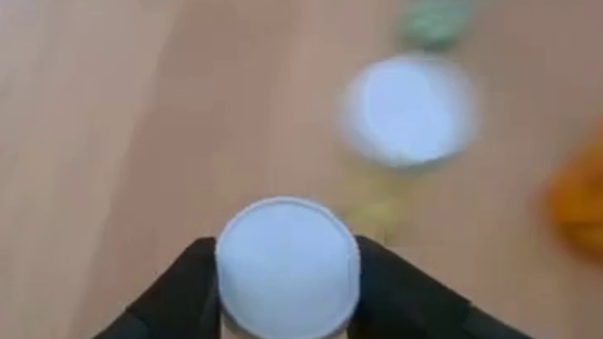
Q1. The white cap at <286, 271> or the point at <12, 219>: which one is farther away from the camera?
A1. the point at <12, 219>

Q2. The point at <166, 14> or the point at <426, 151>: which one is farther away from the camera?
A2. the point at <166, 14>

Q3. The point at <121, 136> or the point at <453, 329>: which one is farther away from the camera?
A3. the point at <121, 136>

